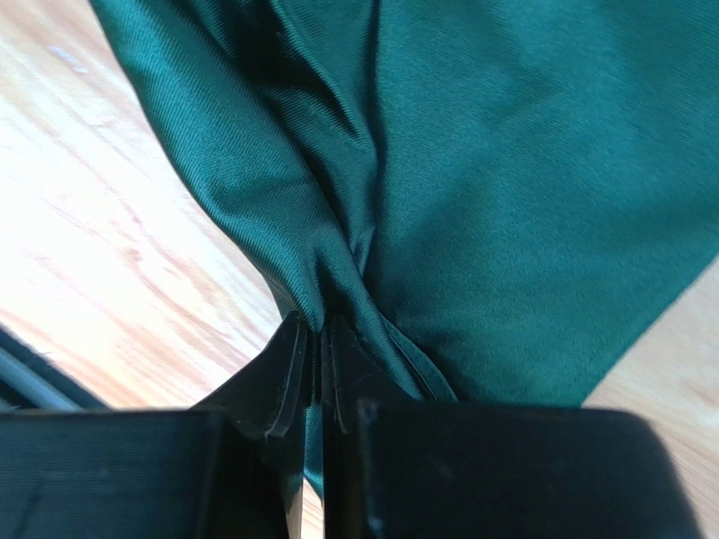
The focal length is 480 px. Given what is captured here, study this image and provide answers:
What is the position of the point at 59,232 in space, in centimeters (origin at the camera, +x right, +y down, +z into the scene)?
(-11.1, -1.4, 16.8)

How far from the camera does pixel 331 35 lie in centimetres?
13.1

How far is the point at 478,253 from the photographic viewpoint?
0.150 m

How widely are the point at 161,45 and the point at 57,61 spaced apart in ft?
0.190

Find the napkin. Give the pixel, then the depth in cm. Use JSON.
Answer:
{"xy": [538, 168], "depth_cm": 14.0}

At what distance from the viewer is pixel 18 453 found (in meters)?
0.030

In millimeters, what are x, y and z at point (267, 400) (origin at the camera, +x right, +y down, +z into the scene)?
(-15, 22, 80)

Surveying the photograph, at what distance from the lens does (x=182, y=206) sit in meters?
0.158

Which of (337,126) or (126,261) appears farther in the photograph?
(126,261)

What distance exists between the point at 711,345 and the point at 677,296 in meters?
0.021

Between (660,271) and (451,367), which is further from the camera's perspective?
(451,367)

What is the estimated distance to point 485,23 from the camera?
0.127m

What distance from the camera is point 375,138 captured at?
14.1 centimetres

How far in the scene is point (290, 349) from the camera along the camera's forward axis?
10.9 cm

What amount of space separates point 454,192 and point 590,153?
3.7cm

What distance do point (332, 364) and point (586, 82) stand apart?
9.8 centimetres

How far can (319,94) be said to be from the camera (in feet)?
0.443

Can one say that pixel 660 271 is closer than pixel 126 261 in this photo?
Yes
